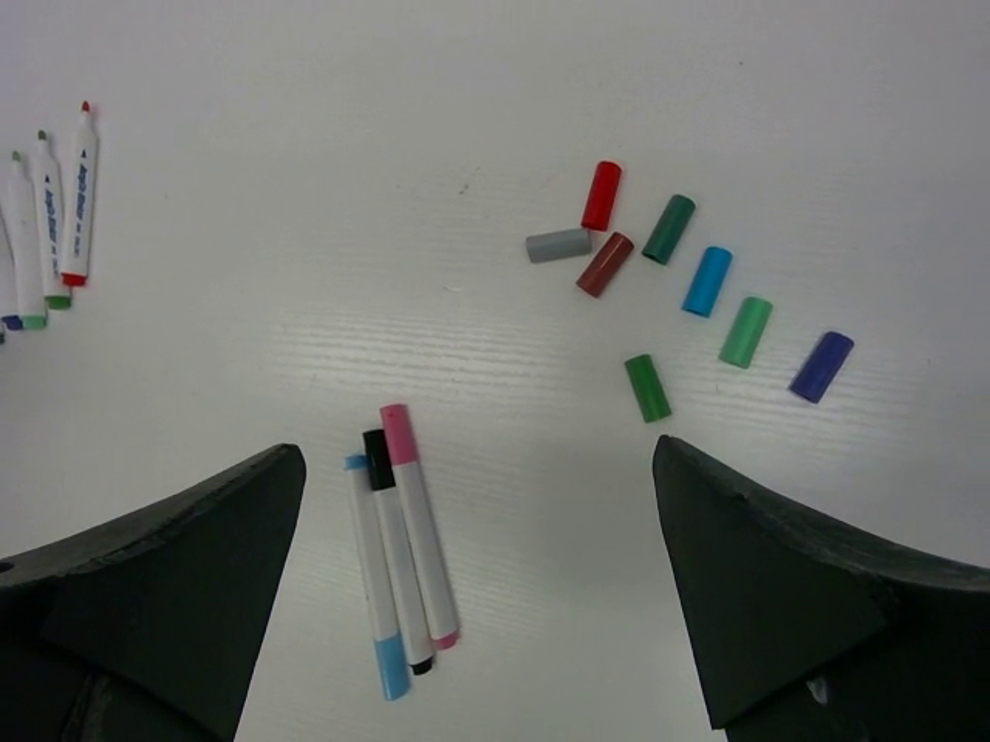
The sideways correction needed to align the end effector with the pink pen at x=435, y=586 is 0.025 m left.
Measured left/right from the fingertips, the white pen at x=413, y=629 sits 0.036 m left.
The gripper's remaining advance to be level with the white pen at x=413, y=629 is 0.015 m.
For the fingertips to be even with the pink pen at x=435, y=586, the arm must advance 0.031 m.
